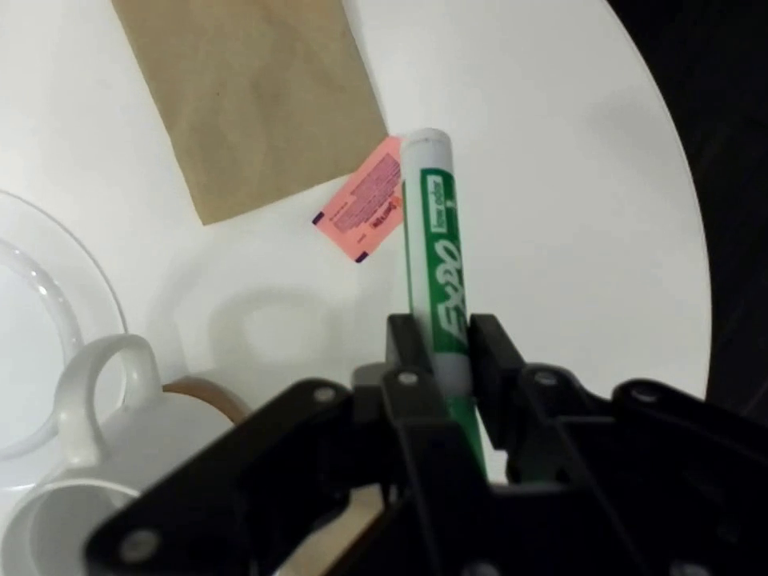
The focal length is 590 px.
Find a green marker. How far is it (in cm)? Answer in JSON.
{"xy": [434, 273], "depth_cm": 16.8}
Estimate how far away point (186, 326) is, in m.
0.328
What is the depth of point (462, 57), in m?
0.287
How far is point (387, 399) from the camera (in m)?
0.120
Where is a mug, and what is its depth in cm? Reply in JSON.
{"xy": [122, 453], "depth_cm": 24.3}
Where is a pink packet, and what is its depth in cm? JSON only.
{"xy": [359, 217], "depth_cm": 30.6}
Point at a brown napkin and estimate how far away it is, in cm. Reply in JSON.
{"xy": [253, 69], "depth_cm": 29.1}
